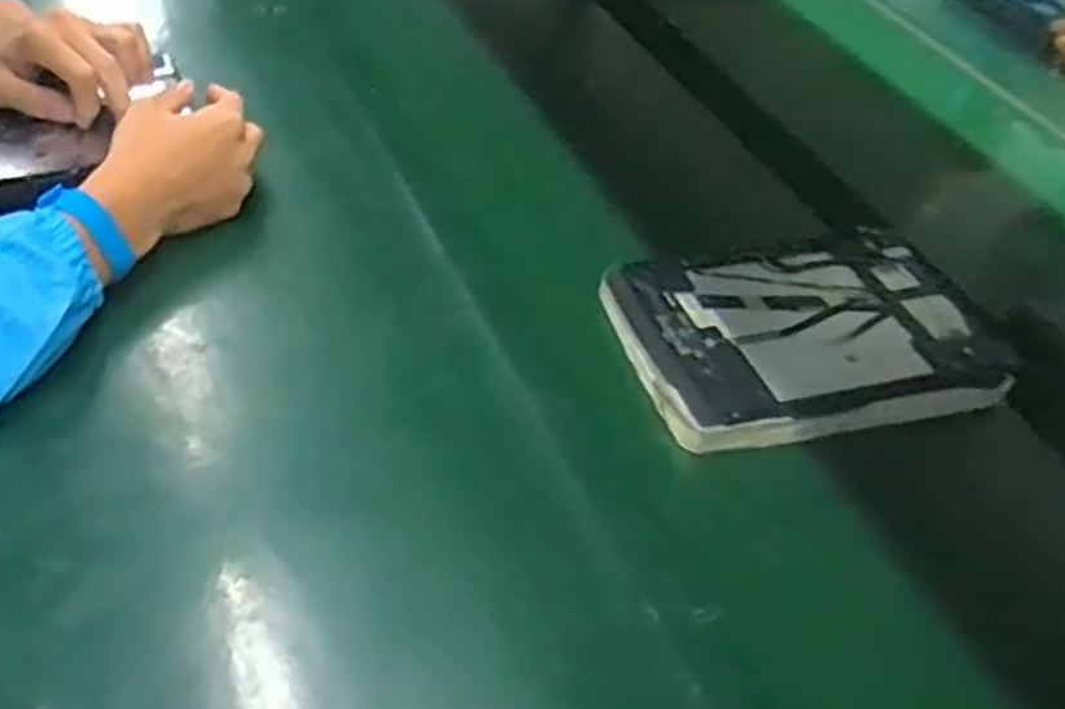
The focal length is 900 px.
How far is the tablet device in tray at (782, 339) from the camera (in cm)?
63.9
